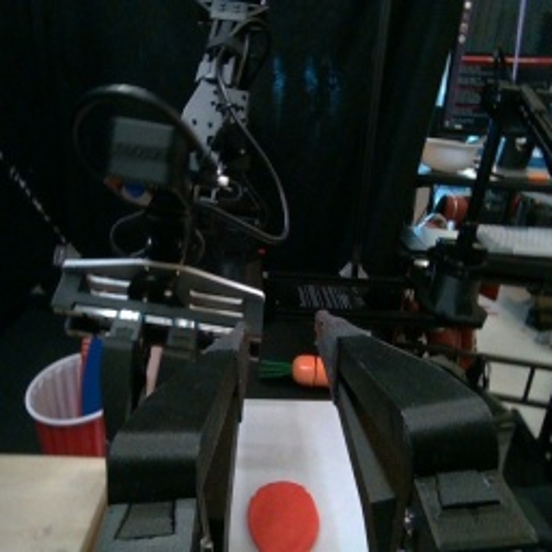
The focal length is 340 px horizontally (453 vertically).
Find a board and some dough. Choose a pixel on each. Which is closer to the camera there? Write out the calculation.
Board: at (287, 443), depth ≈ 40.8 cm
Dough: at (281, 520), depth ≈ 32.3 cm
Compare the depths: 32.3 < 40.8
Answer: dough
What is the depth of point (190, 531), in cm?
6.7
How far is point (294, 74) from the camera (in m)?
0.694
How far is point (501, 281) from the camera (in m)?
0.786
